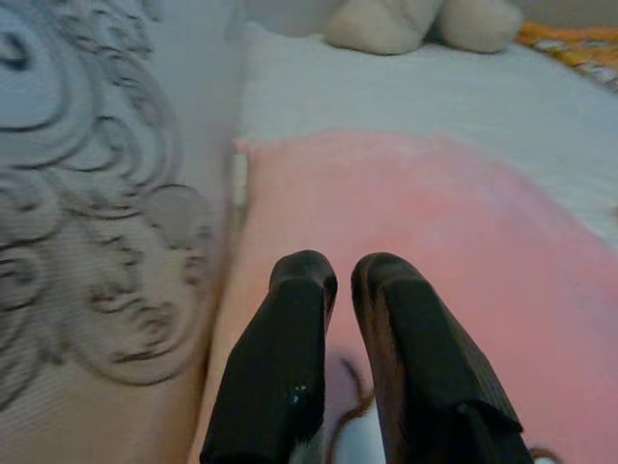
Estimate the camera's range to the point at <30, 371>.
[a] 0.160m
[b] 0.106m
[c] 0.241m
[b] 0.106m

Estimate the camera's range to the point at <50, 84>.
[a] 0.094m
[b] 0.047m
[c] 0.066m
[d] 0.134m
[d] 0.134m

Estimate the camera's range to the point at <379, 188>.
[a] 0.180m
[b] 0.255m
[b] 0.255m

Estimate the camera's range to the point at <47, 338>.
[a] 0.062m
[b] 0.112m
[b] 0.112m

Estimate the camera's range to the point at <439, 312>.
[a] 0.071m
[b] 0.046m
[a] 0.071m

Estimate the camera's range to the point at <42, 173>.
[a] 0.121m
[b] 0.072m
[a] 0.121m

